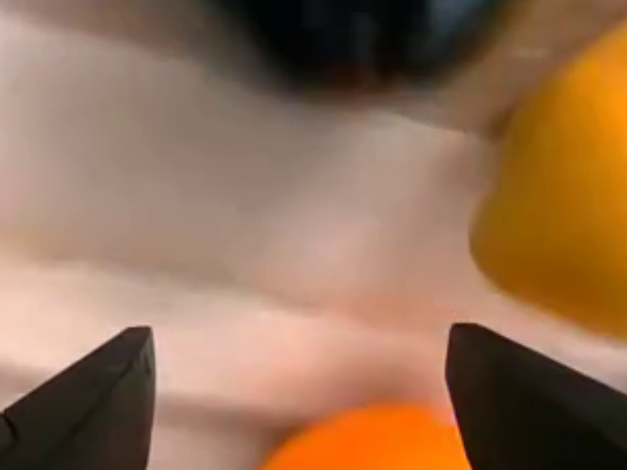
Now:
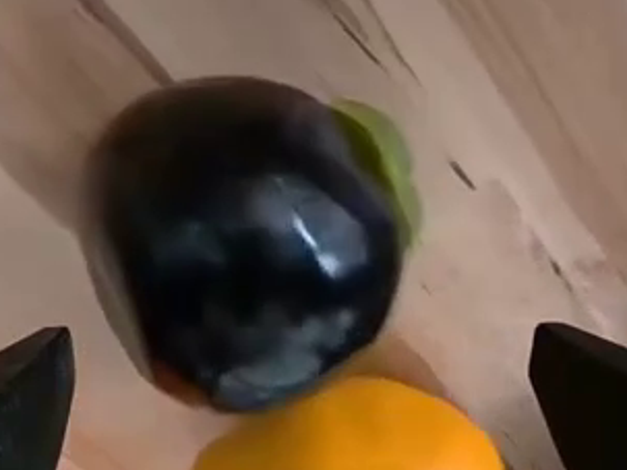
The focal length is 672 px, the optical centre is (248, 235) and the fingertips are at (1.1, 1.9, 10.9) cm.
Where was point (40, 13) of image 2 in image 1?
out of view
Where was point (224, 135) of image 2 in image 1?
out of view
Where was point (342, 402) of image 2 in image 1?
[609, 58]
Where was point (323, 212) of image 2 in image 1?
out of view
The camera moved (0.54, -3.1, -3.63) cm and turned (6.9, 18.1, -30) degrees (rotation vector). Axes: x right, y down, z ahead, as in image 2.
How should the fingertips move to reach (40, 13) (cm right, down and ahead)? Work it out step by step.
In image 1: out of view, so can't triangulate
Estimated depth ≈ 14.1 cm
Right of the camera = (x − centre x) × depth ÷ focal length = (40 − 248) × 14.1 ÷ 672 = -4.4 cm
Down from the camera = (y − centre y) × depth ÷ focal length = (13 − 235) × 14.1 ÷ 672 = -4.7 cm
From the fingertips = (right, down, depth) − fingertips = (-4.4, -4.7, 14.1) − (1.1, 1.9, 10.9) = (-5.5, -6.6, 3.2) cm
Between the fingers? no
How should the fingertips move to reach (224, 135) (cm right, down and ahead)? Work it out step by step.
In image 1: out of view, so can't triangulate
Estimated depth ≈ 11.0 cm
Right of the camera = (x − centre x) × depth ÷ focal length = (224 − 248) × 11.0 ÷ 672 = -0.4 cm
Down from the camera = (y − centre y) × depth ÷ focal length = (135 − 235) × 11.0 ÷ 672 = -1.6 cm
From the fingertips = (right, down, depth) − fingertips = (-0.4, -1.6, 11.0) − (1.1, 1.9, 10.9) = (-1.5, -3.5, 0.1) cm
Between the fingers? no
